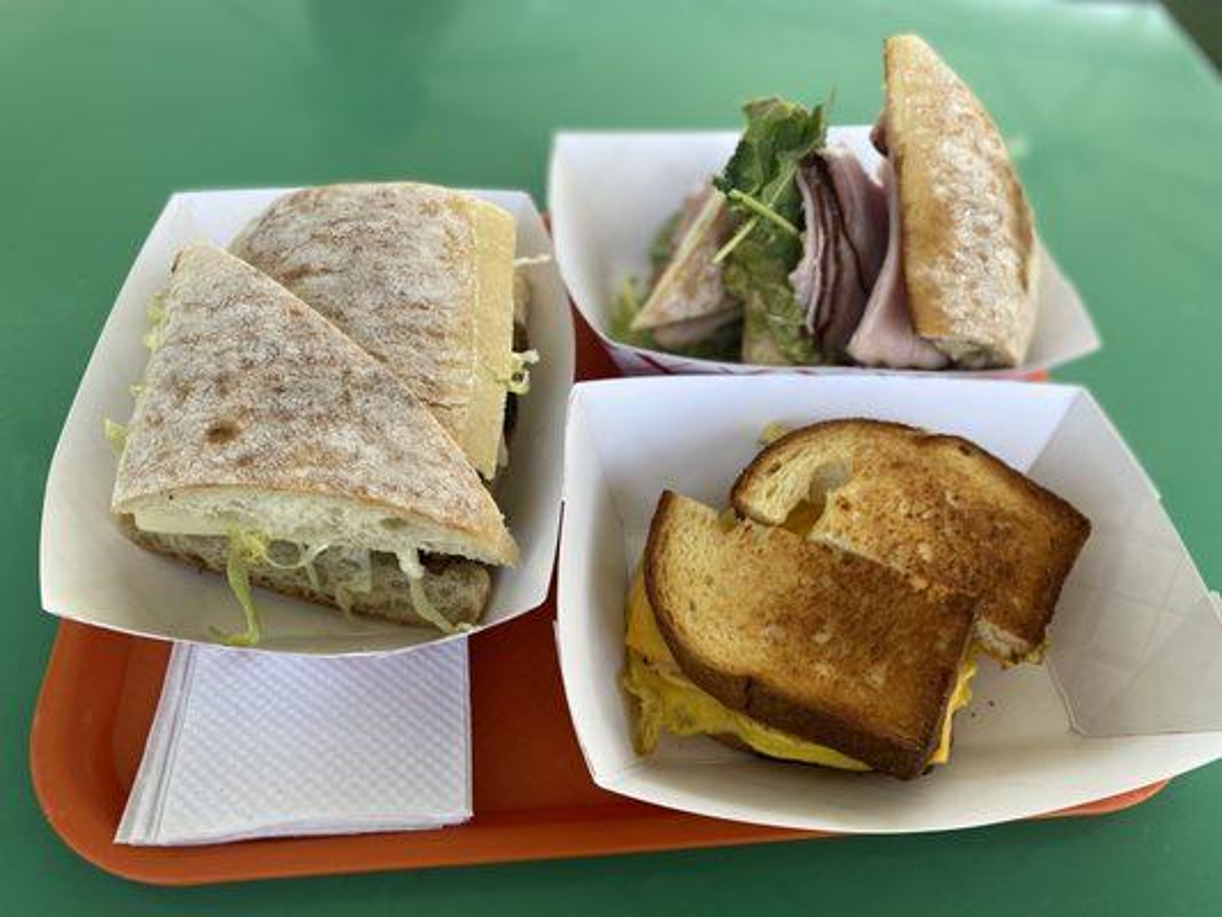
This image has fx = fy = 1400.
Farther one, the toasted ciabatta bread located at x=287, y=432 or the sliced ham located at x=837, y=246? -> the sliced ham
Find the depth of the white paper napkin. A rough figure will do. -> ~45 centimeters
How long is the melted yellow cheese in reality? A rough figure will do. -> ~11 centimeters
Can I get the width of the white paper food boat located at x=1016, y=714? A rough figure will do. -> ~16 centimeters
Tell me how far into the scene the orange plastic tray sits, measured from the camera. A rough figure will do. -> ~47 centimeters
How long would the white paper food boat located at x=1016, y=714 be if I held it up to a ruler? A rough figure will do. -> ~24 centimeters
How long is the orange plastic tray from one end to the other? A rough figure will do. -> ~38 centimeters
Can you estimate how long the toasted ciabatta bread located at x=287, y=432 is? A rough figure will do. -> ~14 centimeters
